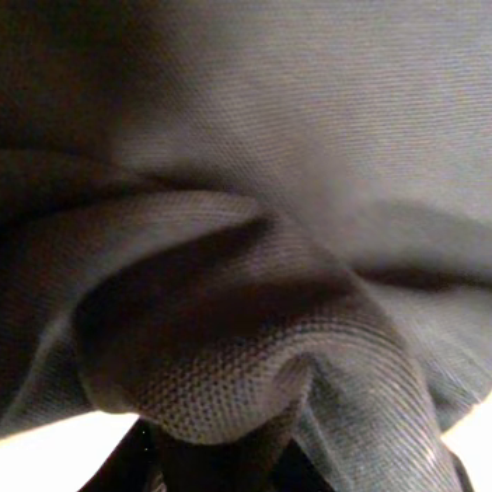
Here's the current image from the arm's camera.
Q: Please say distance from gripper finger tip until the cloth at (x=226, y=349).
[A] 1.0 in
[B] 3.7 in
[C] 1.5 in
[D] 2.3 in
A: [C] 1.5 in
